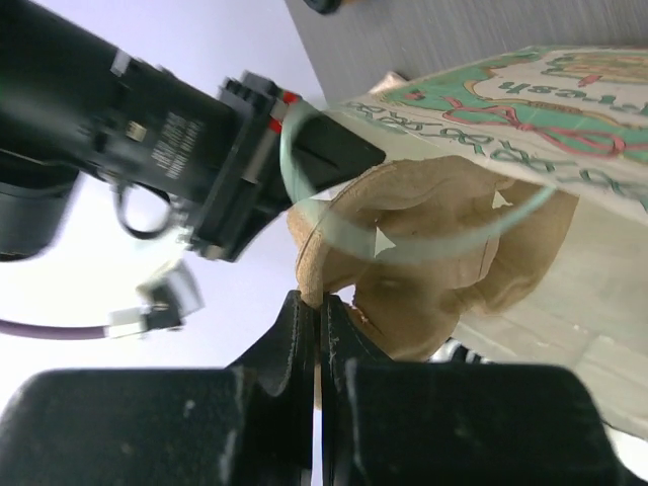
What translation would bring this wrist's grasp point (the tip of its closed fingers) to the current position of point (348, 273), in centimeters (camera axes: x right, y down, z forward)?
(1.3, -0.7, 1.1)

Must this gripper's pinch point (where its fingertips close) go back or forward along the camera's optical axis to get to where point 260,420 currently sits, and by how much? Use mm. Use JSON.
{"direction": "back", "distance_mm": 111}

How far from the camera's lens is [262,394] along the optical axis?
0.04 meters

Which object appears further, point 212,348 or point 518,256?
point 212,348

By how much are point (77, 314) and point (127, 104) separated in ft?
1.92

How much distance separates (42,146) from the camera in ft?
0.58

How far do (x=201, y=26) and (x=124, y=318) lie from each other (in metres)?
0.66

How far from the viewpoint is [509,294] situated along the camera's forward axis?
227mm

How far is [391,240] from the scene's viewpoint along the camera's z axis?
6.82 inches

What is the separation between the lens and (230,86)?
238mm

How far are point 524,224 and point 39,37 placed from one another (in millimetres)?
247

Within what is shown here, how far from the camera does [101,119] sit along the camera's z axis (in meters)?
0.17

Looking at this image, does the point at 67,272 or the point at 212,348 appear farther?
the point at 212,348

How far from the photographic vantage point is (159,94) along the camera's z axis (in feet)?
0.61

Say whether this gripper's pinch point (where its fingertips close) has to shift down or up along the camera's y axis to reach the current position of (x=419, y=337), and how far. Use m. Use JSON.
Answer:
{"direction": "down", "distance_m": 0.025}

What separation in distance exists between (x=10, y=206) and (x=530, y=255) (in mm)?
271

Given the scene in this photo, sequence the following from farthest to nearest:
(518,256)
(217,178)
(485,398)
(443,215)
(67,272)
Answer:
(67,272) > (518,256) > (217,178) > (443,215) > (485,398)

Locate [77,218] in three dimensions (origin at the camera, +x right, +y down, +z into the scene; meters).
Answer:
(-0.401, -0.044, 0.638)

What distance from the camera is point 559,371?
0.114 ft

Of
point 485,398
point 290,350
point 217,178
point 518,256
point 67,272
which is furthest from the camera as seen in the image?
point 67,272

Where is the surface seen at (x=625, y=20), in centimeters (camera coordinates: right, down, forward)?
(25.6, -19.2, 33.7)

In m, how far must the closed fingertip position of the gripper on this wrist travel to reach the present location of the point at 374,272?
0.04

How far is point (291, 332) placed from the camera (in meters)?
0.10

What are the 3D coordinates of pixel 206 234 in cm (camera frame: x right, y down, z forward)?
(-6.3, -0.6, 21.0)

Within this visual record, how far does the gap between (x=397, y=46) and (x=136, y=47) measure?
1.442 feet

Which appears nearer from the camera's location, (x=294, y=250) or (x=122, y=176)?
(x=122, y=176)
